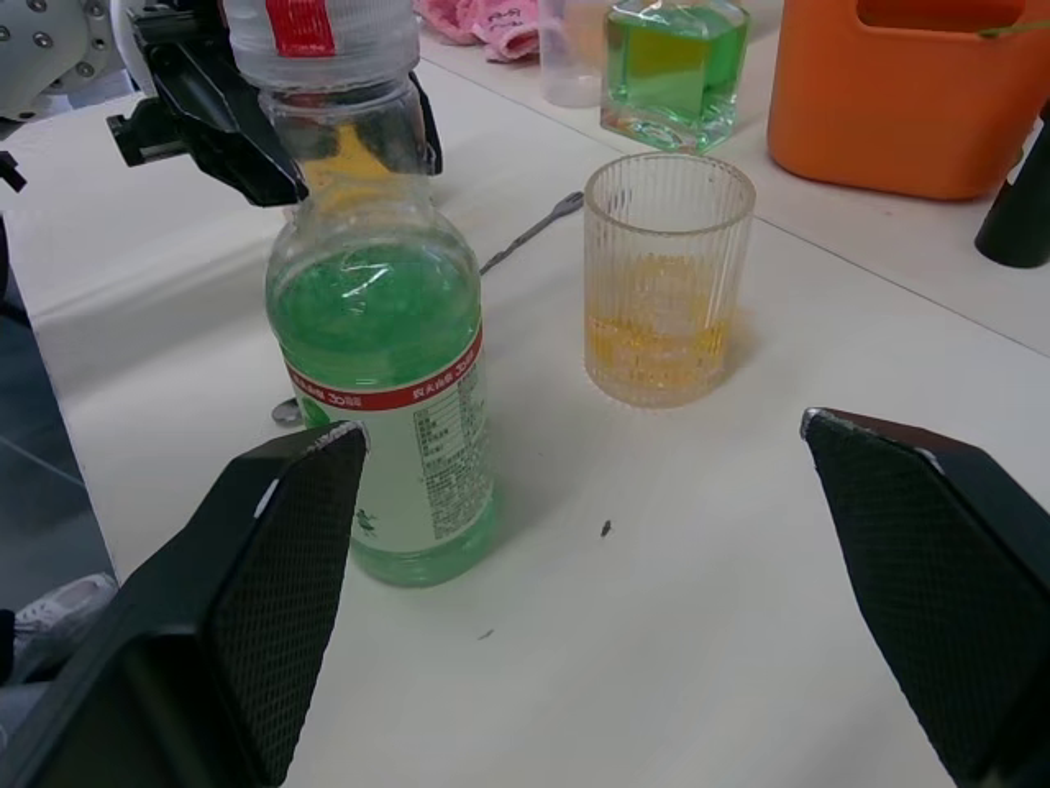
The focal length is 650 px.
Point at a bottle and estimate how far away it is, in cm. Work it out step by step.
Location: (676, 53)
Edges: (607, 69), (736, 78)
Size in pixels = √((736 − 607)² + (78 − 69)²) = 129 px
Real size ≈ 9.4 cm
Distance = focal length × real size / size in pixels = 650 × 9.4 / 129 = 47.4 cm
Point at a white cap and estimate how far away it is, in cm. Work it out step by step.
Location: (292, 45)
Edges: (232, 45), (417, 45)
Size in pixels = 417 − 232 = 185 px
Real size ≈ 3.7 cm
Distance = focal length × real size / size in pixels = 650 × 3.7 / 185 = 13.0 cm
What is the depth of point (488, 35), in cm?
60.9
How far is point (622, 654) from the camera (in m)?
0.22
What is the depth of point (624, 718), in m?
0.21
